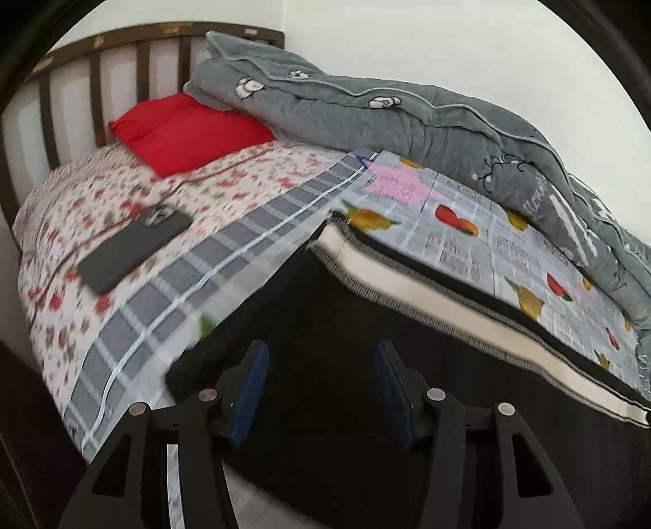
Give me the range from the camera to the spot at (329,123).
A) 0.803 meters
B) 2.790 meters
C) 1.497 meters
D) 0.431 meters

D

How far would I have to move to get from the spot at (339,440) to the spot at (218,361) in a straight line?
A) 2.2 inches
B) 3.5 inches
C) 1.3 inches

B

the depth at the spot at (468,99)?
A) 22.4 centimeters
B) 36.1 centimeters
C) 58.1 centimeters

B

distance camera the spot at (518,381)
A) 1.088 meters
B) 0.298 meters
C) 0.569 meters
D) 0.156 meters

D

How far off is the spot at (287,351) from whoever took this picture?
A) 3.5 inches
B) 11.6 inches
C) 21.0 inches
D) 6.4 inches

D

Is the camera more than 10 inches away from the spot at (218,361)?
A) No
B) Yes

A

